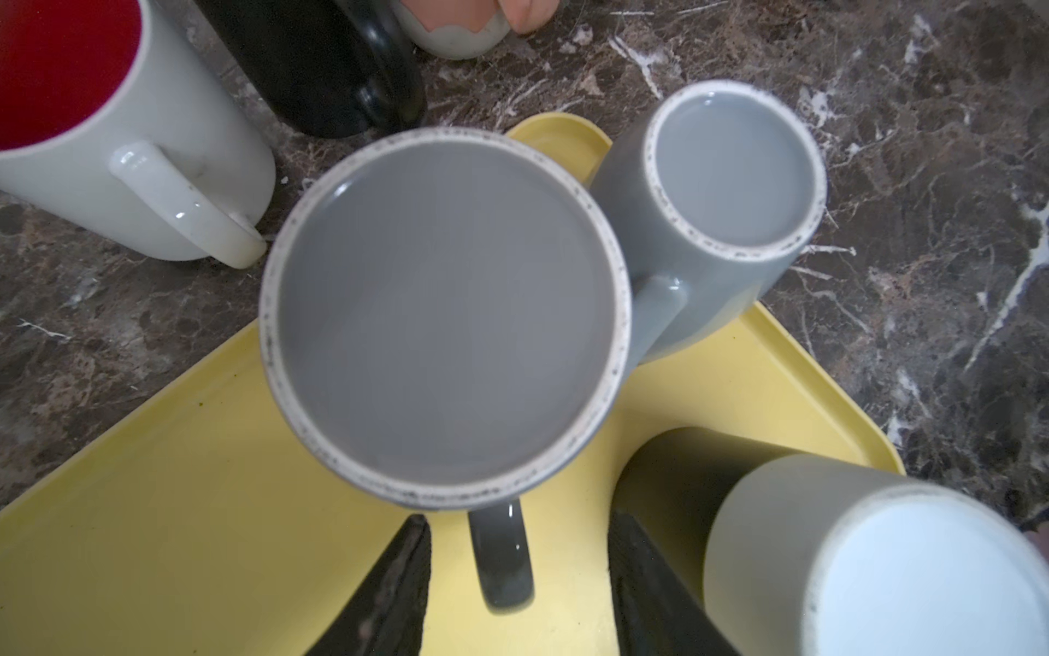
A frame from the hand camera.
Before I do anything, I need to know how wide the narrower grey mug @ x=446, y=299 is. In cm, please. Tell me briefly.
The narrower grey mug @ x=446, y=299 measures 7.2 centimeters across.
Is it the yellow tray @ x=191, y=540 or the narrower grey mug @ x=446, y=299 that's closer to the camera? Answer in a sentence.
Of the narrower grey mug @ x=446, y=299 and the yellow tray @ x=191, y=540, the one nearer the lens is the narrower grey mug.
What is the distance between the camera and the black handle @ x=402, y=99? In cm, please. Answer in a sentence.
Looking through the camera, the black handle @ x=402, y=99 is about 16.0 centimeters away.
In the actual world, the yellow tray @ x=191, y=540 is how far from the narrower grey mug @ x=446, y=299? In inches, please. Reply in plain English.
Straight-line distance, the yellow tray @ x=191, y=540 to the narrower grey mug @ x=446, y=299: 7.0 inches.
